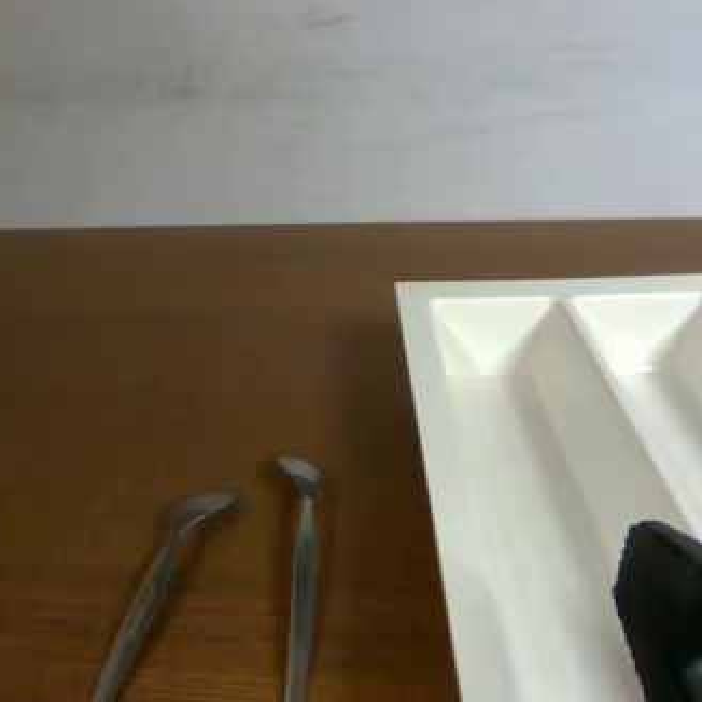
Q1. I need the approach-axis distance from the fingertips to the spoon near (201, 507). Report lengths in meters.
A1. 0.191

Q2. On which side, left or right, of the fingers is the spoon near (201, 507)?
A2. left

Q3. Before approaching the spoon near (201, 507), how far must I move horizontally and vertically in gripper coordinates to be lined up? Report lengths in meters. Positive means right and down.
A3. -0.044, 0.158

